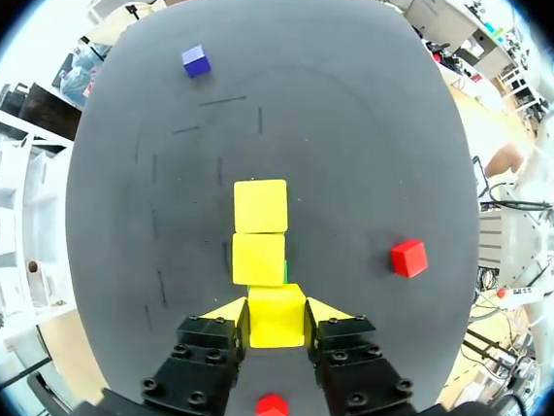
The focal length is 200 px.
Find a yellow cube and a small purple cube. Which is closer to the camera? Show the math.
Yellow cube: at (261, 208), depth ≈ 11.6 cm
Small purple cube: at (196, 63), depth ≈ 18.5 cm
Compare the depths: 11.6 < 18.5
Answer: yellow cube
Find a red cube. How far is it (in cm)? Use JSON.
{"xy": [409, 261], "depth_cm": 17.3}
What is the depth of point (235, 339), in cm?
7.5
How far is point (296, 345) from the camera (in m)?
0.100
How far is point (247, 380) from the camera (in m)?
0.201
